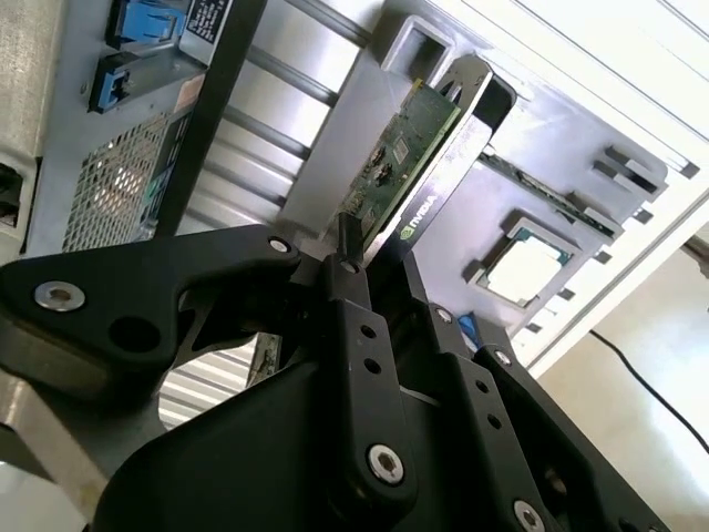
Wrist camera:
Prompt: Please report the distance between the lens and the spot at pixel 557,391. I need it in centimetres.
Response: 164.0 centimetres

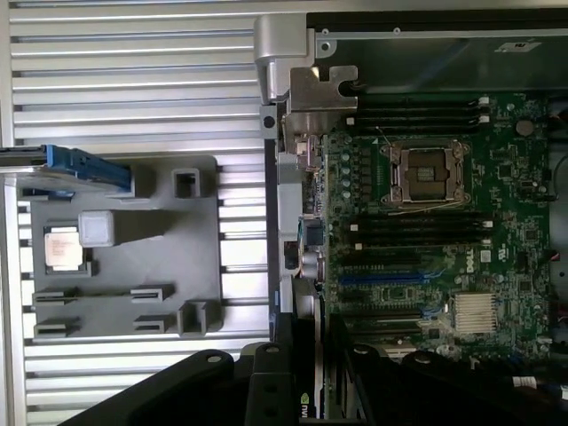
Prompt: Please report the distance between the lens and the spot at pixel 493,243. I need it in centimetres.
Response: 39.6 centimetres

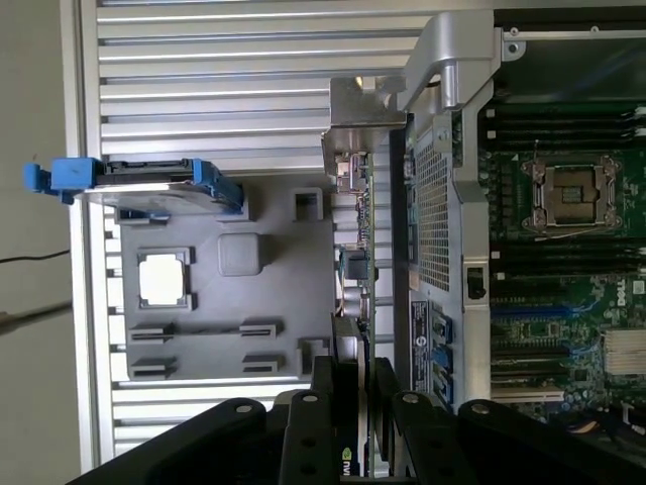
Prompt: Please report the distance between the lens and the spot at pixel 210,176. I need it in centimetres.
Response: 25.8 centimetres

